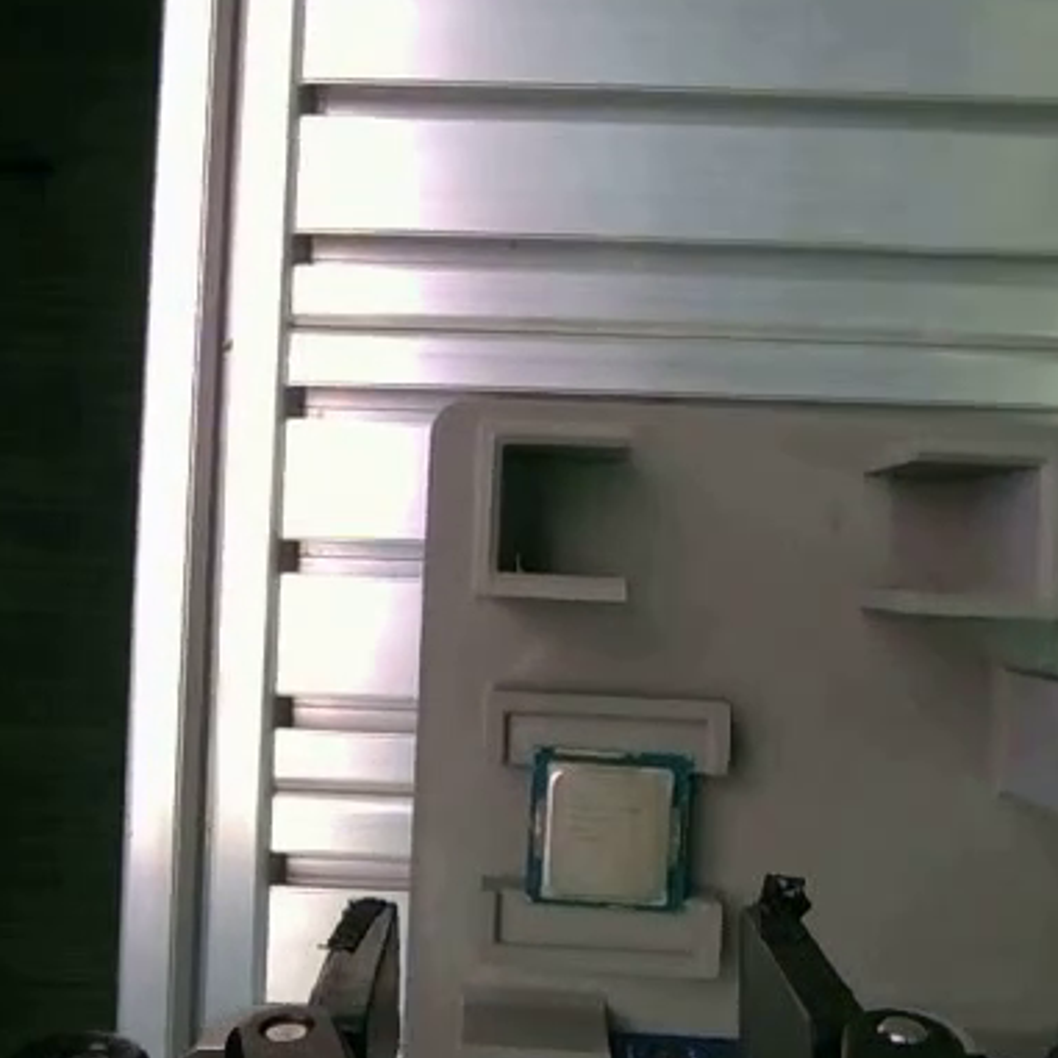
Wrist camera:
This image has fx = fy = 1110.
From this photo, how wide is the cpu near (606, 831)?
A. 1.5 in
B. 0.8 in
A. 1.5 in

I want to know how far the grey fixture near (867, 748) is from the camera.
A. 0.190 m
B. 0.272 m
B. 0.272 m

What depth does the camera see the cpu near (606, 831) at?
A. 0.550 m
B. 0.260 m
B. 0.260 m

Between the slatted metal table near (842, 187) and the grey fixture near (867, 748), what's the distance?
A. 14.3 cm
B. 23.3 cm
A. 14.3 cm

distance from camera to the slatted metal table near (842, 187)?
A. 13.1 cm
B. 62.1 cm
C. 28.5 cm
C. 28.5 cm

